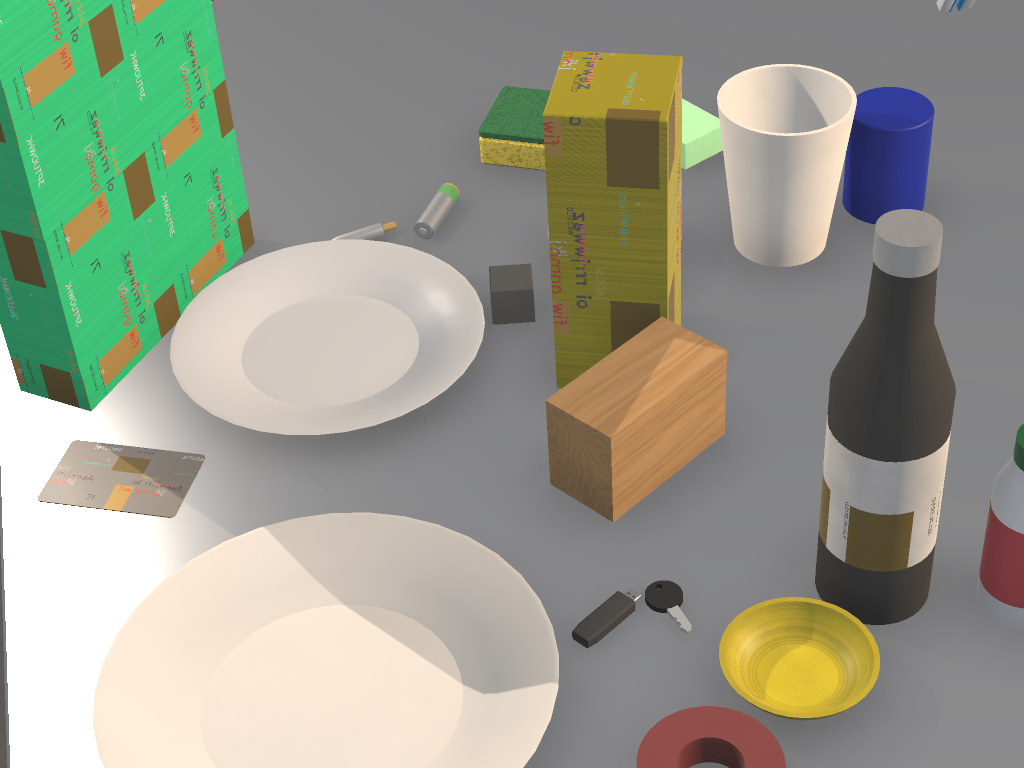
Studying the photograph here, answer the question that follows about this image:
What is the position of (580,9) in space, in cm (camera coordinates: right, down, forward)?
(5.6, -30.6, 146.1)

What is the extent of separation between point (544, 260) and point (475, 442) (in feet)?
0.61

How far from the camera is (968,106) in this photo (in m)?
1.31

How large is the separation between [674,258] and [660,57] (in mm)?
121

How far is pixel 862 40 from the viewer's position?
139.7cm

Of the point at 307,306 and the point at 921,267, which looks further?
the point at 307,306

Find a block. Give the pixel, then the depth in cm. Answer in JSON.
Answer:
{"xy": [636, 417], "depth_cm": 97.2}

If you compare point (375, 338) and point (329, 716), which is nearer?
point (329, 716)

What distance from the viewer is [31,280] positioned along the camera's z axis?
3.430ft

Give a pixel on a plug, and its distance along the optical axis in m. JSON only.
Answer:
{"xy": [368, 232], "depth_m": 1.218}

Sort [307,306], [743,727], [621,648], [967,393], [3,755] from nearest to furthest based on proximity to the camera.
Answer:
[743,727]
[621,648]
[967,393]
[307,306]
[3,755]

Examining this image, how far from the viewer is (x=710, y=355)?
3.311ft

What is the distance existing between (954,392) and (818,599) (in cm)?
15.1

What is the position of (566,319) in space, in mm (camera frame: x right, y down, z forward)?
(32, -38, 1057)

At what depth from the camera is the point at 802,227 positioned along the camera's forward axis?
1152 millimetres

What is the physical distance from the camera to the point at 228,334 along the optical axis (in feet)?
3.74

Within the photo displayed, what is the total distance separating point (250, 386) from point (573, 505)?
0.743 feet

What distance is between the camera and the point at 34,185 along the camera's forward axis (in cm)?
99.8

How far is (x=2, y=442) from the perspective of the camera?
1.08 m
